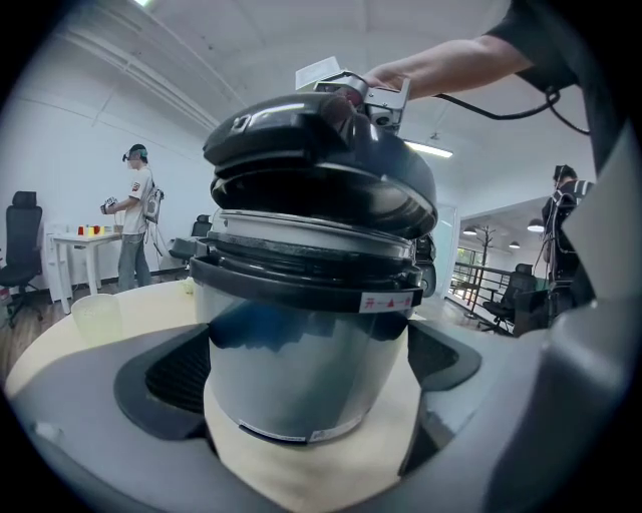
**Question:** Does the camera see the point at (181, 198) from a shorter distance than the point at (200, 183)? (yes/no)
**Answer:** yes

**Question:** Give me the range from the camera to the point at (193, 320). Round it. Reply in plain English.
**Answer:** The distance from the camera to the point at (193, 320) is 0.3 m.

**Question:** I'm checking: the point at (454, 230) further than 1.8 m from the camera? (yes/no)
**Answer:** yes

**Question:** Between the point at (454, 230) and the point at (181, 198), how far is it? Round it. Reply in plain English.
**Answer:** Going straight from the point at (181, 198) to the point at (454, 230) covers 6.3 m.

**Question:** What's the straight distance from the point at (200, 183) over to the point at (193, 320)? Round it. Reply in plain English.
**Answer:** The point at (193, 320) lies at a distance from the point at (200, 183) of about 3.4 m.

